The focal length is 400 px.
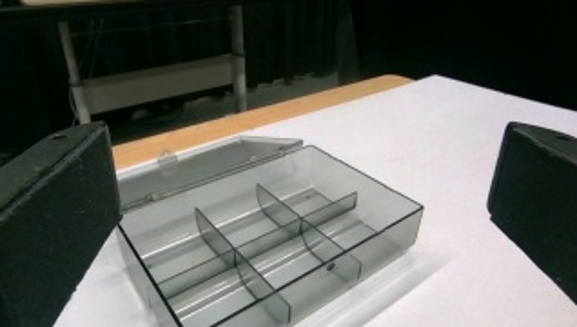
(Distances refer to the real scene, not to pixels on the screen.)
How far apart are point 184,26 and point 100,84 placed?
0.628m

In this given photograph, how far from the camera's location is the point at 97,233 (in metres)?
0.081

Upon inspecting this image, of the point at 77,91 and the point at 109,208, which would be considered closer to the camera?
the point at 109,208

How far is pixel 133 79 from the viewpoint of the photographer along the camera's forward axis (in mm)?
1749

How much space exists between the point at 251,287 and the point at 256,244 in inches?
1.32

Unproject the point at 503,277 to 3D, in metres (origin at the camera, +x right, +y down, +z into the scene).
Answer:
(0.152, 0.080, 0.285)

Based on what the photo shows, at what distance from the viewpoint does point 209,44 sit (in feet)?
7.251

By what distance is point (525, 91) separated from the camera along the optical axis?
925mm

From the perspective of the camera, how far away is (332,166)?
347 millimetres

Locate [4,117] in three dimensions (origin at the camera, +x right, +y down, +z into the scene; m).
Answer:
(-1.158, -0.189, 1.555)

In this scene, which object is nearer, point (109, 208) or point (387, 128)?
point (109, 208)

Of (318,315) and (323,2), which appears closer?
(318,315)

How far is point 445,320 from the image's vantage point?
25.2 cm

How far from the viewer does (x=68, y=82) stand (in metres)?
1.587

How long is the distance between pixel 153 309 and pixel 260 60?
244.0 centimetres

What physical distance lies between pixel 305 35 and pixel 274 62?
0.289 m

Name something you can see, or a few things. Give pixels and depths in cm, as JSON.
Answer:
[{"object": "box", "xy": [273, 237], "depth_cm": 29.2}]

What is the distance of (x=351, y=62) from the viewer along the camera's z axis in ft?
5.446
